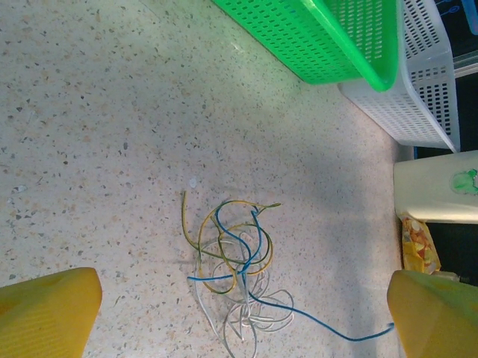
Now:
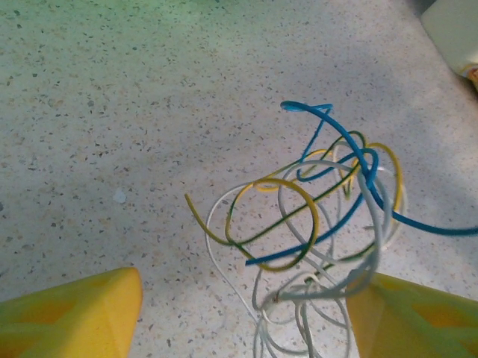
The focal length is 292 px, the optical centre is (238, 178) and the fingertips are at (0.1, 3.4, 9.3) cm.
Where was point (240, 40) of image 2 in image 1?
[299, 117]
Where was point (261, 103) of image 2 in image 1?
[292, 168]
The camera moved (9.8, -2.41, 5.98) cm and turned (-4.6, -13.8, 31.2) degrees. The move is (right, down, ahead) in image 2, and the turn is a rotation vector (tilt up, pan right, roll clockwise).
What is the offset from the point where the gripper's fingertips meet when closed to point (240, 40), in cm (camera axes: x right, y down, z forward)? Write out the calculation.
Match in image 1: (299, 117)
Lens distortion: small
Corrected for the turn = (299, 117) rotated by (4.6, 13.8, -31.2) degrees = (324, 43)
Shift in x = 324 - 240 = 84 px
Pixels from centre = 324 - 238 = 86 px
Depth = (focal length × move right - pixels from centre × move ahead) / shift = (292 × 9.8 - 86 × 5.98) / 84 = (2861.6 - 514.28) / 84 = 2347.32 / 84 = 27.9 cm
Right of the camera ≈ 0.2 cm
Down from the camera ≈ -13.4 cm
Offset = (right, down, depth) - fingertips = (0.2, -13.4, 27.9) - (0.1, 3.4, 9.3) = (0.1, -16.8, 18.6) cm
Between the fingers? no
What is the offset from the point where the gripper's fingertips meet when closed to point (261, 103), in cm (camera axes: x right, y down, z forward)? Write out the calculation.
Match in image 1: (292, 168)
Lens distortion: small
Corrected for the turn = (292, 168) rotated by (4.6, 13.8, -31.2) degrees = (346, 95)
Shift in x = 346 - 261 = 85 px
Pixels from centre = 346 - 238 = 108 px
Depth = (focal length × move right - pixels from centre × move ahead) / shift = (292 × 9.8 - 108 × 5.98) / 85 = (2861.6 - 645.84) / 85 = 2215.76 / 85 = 26.1 cm
Right of the camera = (x - centre x) × depth / focal length = (261 - 238) × 26.1 / 292 = 2.1 cm
Down from the camera = (y - centre y) × depth / focal length = (103 - 178) × 26.1 / 292 = -6.7 cm
Offset = (right, down, depth) - fingertips = (2.1, -6.7, 26.1) - (0.1, 3.4, 9.3) = (2.0, -10.1, 16.8) cm
Between the fingers? no
